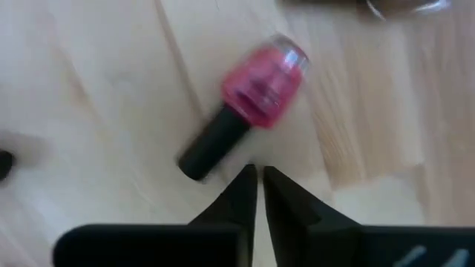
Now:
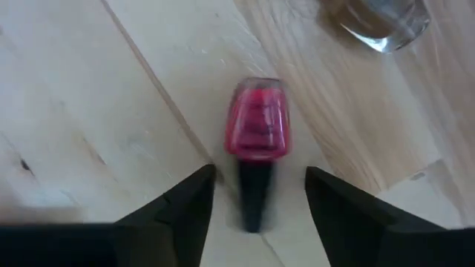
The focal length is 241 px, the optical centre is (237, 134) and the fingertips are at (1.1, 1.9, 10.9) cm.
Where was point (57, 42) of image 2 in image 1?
out of view
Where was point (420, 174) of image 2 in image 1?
[400, 173]
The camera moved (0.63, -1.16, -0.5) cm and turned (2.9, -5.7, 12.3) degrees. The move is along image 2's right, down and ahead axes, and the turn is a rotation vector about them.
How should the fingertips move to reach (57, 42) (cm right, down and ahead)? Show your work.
Same point in image 1: out of view, so can't triangulate
Depth by eye ≈ 9.9 cm
Right of the camera = (x − centre x) × depth / focal length = (57 − 237) × 9.9 / 241 = -7.4 cm
Down from the camera = (y − centre y) × depth / focal length = (42 − 134) × 9.9 / 241 = -3.8 cm
From the fingertips = (right, down, depth) − fingertips = (-7.4, -3.8, 9.9) − (1.1, 1.9, 10.9) = (-8.5, -5.7, -1.0) cm
Between the fingers? no
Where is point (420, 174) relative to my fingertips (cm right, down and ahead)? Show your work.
Same point in image 1: (400, 173)
Lens distortion: small
With the camera's turn undone = (400, 173) rotated by (-2.9, 5.7, -12.3) degrees = (445, 148)
Disparity in y = 148 − 174 = -26 px
Pixels from centre = 148 − 134 = 14 px
Depth = (focal length × move down − pixels from centre × move ahead) / disparity = (241 × (-1.16) − 14 × (-0.5)) / (-26) = (-279.56 − (-7)) / (-26) = -272.56 / (-26) = 10.5 cm
Right of the camera = (x − centre x) × depth / focal length = (420 − 237) × 10.5 / 241 = 8.0 cm
Down from the camera = (y − centre y) × depth / focal length = (174 − 134) × 10.5 / 241 = 1.7 cm
From the fingertips = (right, down, depth) − fingertips = (8.0, 1.7, 10.5) − (1.1, 1.9, 10.9) = (6.9, -0.2, -0.4) cm
Between the fingers? no
